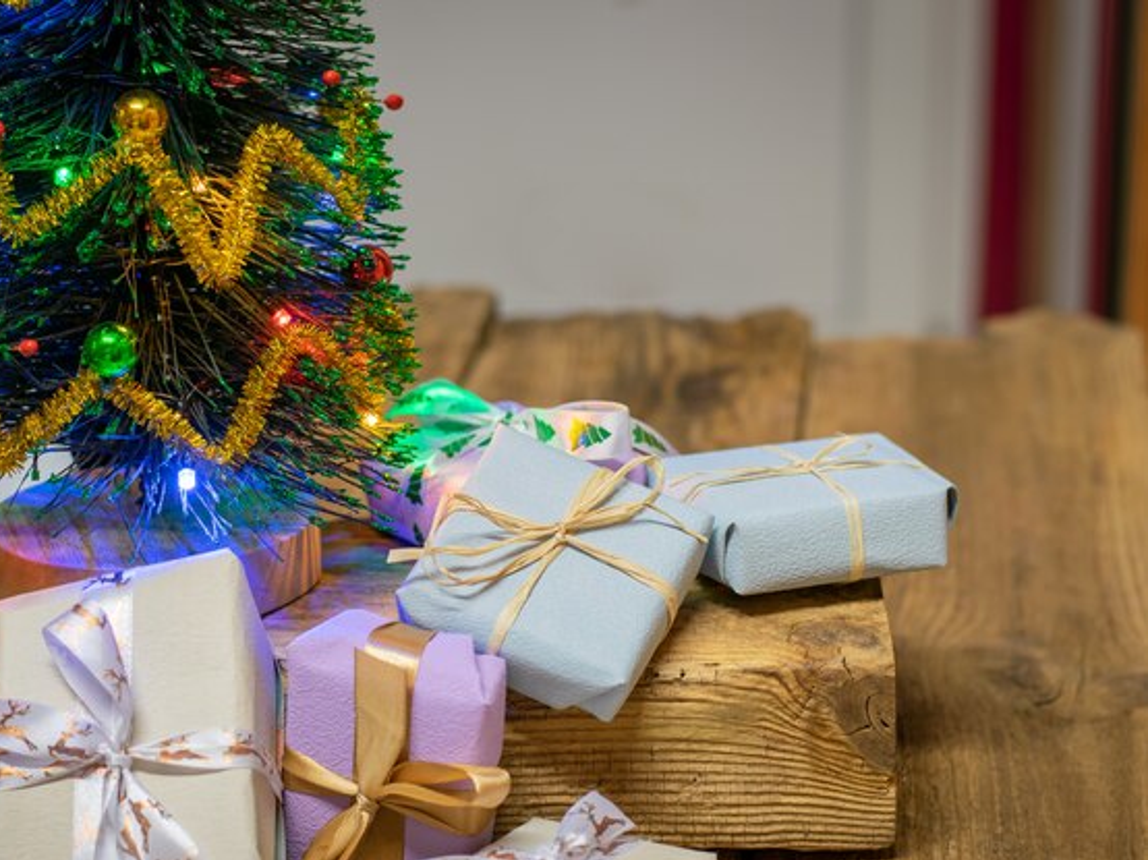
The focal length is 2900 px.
Judging by the image, how wide do you think the light blue gift box at (575, 589) is? Round it. Answer in a sentence.
I'd estimate 7 cm.
Depth reading at the gold tinsel garland at (106, 166)? Round it. Tell me briefly.
Maybe 92 cm.
How far is the light blue gift box at (575, 589) located from the gold tinsel garland at (106, 166)? Round it. Answer in a sentence.
It comes to 20 cm.
